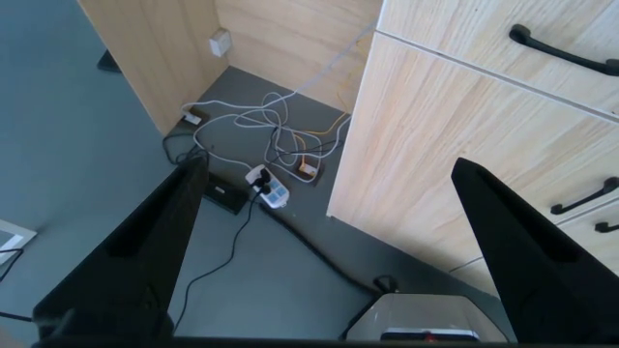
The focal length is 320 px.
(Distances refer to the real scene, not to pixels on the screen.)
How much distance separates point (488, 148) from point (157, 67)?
3.212 ft

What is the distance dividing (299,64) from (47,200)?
38.26 inches

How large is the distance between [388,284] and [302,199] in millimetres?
387

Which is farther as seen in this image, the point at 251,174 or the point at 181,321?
the point at 251,174

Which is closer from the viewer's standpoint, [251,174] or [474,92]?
[474,92]

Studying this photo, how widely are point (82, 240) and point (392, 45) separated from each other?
3.536 feet

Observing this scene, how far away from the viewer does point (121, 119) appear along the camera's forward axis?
4.058 ft

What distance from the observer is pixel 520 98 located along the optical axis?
1.466 feet

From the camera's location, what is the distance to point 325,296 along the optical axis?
3.244 ft

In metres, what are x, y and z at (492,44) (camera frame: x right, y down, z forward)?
(0.229, -0.168, 0.408)

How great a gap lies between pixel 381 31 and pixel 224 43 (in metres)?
0.93

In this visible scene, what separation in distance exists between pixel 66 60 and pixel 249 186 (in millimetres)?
983

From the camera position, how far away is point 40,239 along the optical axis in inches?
40.32

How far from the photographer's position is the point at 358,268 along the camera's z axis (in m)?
1.03

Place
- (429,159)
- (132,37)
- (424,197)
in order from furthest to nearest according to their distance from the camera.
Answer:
(132,37) > (424,197) > (429,159)

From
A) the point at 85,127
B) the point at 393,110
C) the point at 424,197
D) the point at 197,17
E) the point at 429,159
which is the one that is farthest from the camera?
the point at 85,127

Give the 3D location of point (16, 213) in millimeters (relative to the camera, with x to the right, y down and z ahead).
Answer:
(-952, 110, 1058)

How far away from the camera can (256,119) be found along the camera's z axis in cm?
124.1

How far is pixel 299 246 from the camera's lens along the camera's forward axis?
1.05 meters

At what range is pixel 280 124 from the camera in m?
1.24

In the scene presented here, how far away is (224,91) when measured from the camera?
1298 mm

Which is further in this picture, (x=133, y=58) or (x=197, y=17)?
(x=197, y=17)

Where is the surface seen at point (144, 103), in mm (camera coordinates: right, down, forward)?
(-539, -245, 1057)
